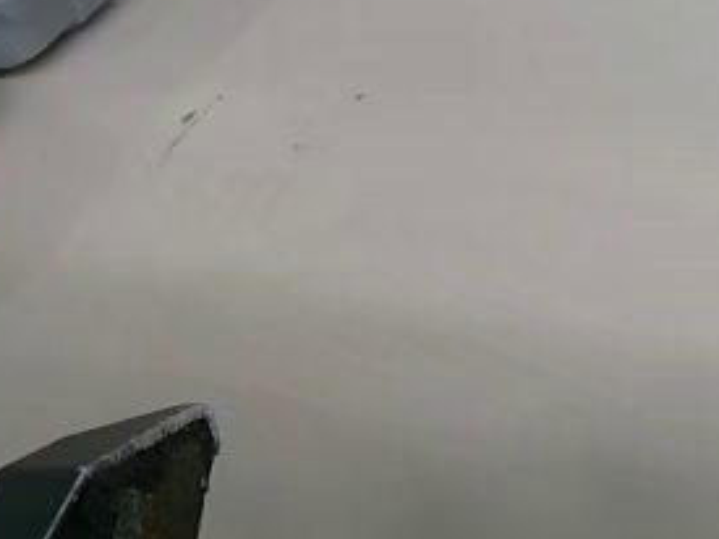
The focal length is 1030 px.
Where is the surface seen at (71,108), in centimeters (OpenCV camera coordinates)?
(-6.5, -3.6, 24.6)

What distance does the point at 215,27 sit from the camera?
10.44 inches

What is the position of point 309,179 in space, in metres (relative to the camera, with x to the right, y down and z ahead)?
(-0.010, -0.018, 0.219)

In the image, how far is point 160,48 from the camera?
0.858 ft

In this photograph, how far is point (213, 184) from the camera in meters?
0.221

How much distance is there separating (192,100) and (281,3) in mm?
43

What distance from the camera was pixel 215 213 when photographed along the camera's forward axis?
0.214 meters

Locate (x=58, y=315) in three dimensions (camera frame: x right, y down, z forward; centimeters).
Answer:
(-5.6, 0.9, 19.9)

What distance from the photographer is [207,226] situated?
211mm

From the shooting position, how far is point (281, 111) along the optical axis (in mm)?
237

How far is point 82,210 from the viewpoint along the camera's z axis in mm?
220

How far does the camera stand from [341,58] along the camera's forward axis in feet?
0.820

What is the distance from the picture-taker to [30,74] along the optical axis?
258mm
